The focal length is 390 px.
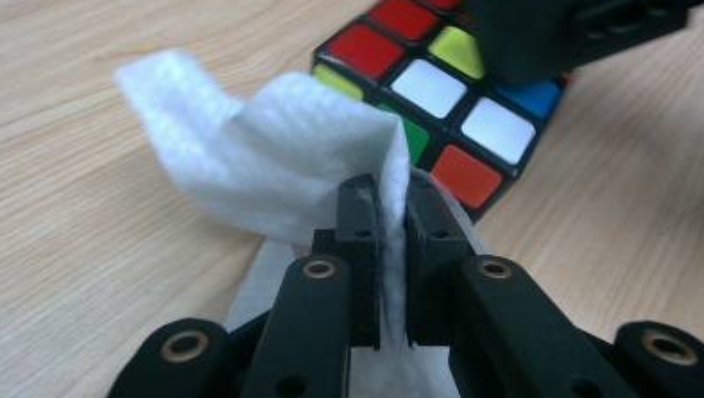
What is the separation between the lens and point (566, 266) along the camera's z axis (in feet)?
0.460

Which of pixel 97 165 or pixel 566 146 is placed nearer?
pixel 97 165

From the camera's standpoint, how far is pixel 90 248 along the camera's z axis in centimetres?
11.5

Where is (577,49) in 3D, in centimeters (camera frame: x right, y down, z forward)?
(4.8, -3.2, 8.3)

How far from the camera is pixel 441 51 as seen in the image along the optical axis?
102mm

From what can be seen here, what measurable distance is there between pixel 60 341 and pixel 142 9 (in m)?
0.138

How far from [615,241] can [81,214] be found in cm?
18.8

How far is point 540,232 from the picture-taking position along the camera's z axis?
0.477 feet

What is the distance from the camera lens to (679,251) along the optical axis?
0.152 meters

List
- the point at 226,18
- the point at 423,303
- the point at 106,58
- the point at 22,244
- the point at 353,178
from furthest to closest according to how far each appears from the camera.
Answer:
the point at 226,18 → the point at 106,58 → the point at 22,244 → the point at 353,178 → the point at 423,303

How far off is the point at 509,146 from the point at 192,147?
0.251ft

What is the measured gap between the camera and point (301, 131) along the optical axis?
8.3 cm

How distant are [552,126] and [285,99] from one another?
140 millimetres

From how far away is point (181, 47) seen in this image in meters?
0.160

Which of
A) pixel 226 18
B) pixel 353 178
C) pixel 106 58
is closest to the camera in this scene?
pixel 353 178

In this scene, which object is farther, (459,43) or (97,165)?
(97,165)

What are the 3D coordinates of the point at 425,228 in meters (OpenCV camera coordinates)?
(0.012, 0.005, 0.066)

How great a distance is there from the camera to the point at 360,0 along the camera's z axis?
7.72 inches

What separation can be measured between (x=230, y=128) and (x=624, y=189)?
0.162 m

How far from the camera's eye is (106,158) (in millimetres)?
130

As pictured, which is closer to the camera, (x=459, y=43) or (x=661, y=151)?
(x=459, y=43)

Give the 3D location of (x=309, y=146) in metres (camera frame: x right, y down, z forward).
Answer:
(-0.009, -0.012, 0.085)

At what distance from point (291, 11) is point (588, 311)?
0.175m
